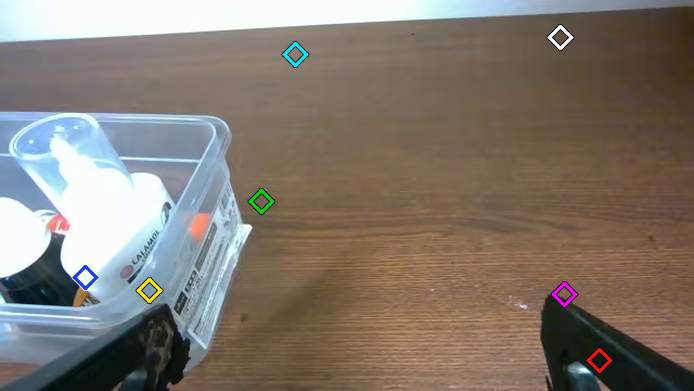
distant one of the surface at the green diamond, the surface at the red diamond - the surface at the green diamond
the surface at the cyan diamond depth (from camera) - 49.4 cm
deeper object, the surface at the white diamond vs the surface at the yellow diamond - the surface at the white diamond
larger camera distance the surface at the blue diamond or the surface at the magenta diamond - the surface at the magenta diamond
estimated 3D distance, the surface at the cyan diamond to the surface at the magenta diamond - 42.8 cm
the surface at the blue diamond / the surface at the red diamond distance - 18.1 cm
